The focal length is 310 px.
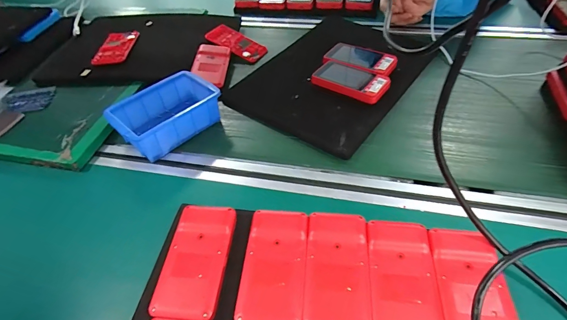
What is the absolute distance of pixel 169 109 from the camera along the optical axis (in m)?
0.525

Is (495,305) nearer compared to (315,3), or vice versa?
(495,305)

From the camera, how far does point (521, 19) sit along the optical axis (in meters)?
0.826

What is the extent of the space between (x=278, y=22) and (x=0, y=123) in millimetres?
569

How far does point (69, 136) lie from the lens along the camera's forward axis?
1.567 ft

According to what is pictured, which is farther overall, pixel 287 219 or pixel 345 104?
pixel 345 104

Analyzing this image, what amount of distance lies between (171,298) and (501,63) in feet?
2.428

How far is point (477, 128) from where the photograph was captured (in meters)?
0.474

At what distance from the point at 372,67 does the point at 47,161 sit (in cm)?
52.8

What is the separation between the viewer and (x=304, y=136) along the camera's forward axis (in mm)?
475

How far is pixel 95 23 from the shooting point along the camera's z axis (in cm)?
71.7

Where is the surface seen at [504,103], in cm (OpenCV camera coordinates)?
(36.2, -9.2, 51.1)

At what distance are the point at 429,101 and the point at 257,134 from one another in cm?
29.0

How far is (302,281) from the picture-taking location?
30.5 cm

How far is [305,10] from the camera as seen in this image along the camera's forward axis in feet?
2.486

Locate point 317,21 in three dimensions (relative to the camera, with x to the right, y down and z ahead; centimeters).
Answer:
(8.0, -32.2, 72.5)

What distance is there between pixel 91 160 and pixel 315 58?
41.4 centimetres

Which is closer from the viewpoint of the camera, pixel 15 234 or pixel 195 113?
pixel 195 113

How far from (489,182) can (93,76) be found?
680 millimetres

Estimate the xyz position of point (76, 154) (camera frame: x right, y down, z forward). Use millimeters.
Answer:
(-297, -8, 450)

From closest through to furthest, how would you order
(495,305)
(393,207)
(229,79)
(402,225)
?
(495,305) → (402,225) → (393,207) → (229,79)

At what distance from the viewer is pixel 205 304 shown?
0.969 feet

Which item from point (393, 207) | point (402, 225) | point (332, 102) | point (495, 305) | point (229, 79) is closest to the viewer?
point (495, 305)
